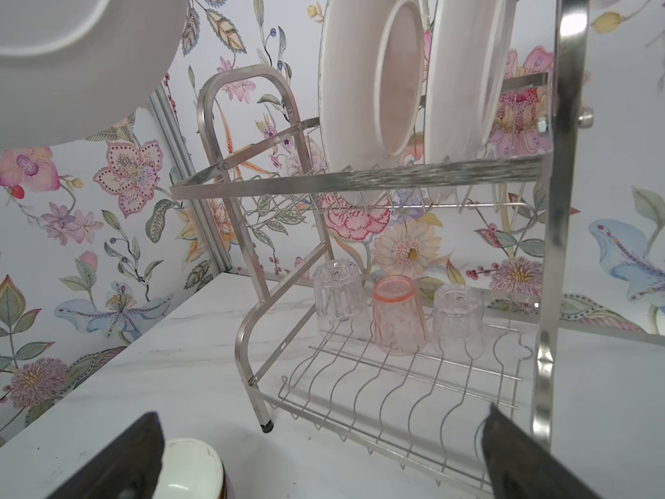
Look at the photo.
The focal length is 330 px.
### In the image, should the white plate at (12, 57) move up or down to reach the dish rack at (404, 418)?
down

### To line up with the white plate at (12, 57), does the gripper go right or left?
left

### Should the dish rack at (404, 418) go left or right, in this view, to end up in line with the gripper?
left

### Is the dish rack at (404, 418) a place that the white plate at (12, 57) reaches by moving closer to the camera or farther from the camera?
farther

